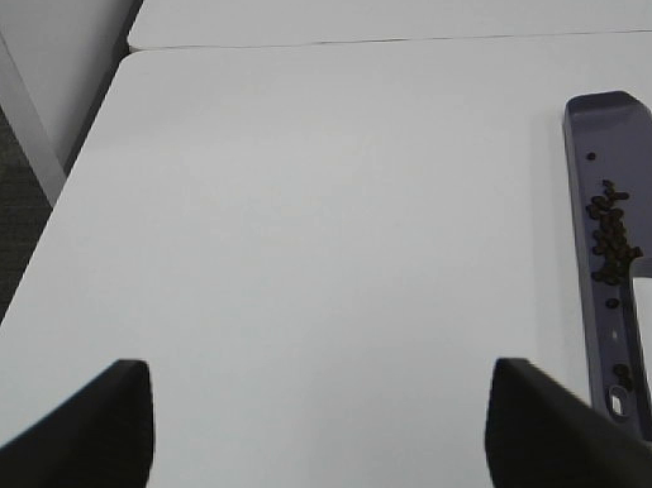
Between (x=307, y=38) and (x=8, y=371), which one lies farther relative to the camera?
(x=307, y=38)

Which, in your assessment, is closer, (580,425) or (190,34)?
(580,425)

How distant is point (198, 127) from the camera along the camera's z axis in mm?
588

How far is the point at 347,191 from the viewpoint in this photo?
1.722ft

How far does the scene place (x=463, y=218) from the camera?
50.0 cm

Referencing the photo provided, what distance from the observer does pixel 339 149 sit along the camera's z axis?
55.8 centimetres

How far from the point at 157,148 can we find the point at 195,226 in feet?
0.357

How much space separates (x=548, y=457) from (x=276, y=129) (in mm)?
510

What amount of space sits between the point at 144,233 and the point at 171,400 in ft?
0.502

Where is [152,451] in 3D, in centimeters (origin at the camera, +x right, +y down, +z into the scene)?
(-3.4, 4.0, 12.2)

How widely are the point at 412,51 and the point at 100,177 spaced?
33.5 centimetres

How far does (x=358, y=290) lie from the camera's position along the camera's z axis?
0.460 meters

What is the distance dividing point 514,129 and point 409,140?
95 mm

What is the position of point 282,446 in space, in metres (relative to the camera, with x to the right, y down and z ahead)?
(-0.027, 0.125, 0.387)

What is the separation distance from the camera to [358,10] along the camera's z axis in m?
0.703

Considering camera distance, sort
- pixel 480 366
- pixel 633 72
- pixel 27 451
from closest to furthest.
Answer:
1. pixel 27 451
2. pixel 480 366
3. pixel 633 72

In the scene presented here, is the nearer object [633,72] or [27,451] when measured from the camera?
[27,451]

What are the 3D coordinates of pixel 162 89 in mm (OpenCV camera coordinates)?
(-164, -156, 628)

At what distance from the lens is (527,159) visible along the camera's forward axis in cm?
53.8

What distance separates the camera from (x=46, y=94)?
54.4 centimetres

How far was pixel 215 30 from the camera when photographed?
691 millimetres

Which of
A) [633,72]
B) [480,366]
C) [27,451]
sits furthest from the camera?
[633,72]

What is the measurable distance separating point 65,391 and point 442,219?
0.303m
